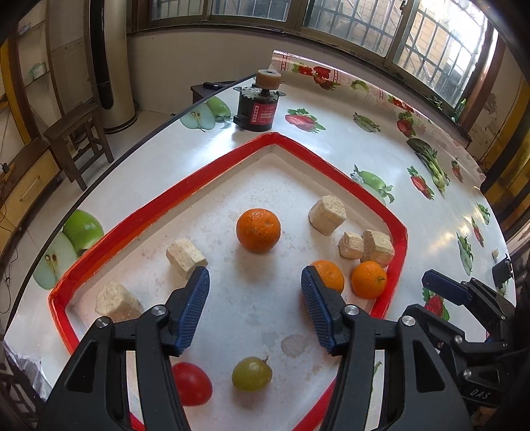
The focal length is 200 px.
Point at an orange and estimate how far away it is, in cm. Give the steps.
Location: (258, 229)
Endpoints: (242, 213), (274, 245)
Apparent span = sqrt((274 - 242)^2 + (245 - 213)^2) = 45 px
Actual span ≈ 3.5 cm
Distance = focal length * actual span / apparent span = 200 * 3.5 / 45 = 15.6 cm
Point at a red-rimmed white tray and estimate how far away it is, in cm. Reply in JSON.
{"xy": [254, 304], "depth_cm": 15.0}
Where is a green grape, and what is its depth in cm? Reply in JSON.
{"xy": [251, 374], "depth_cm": 10.1}
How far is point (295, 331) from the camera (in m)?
0.142
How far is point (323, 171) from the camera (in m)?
0.225
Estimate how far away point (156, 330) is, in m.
0.064
